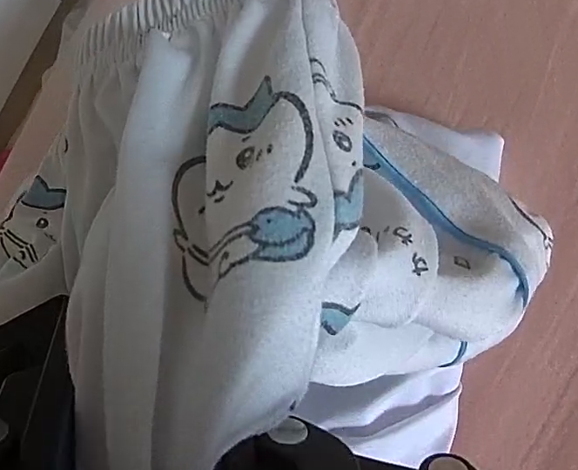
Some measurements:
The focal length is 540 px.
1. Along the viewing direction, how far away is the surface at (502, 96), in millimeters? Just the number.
212
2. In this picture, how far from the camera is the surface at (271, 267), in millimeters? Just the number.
88
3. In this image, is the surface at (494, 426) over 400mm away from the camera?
No.
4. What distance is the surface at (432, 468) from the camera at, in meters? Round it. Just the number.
0.08
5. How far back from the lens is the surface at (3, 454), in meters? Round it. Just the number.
0.07
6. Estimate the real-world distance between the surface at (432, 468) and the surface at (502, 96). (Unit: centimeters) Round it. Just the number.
17
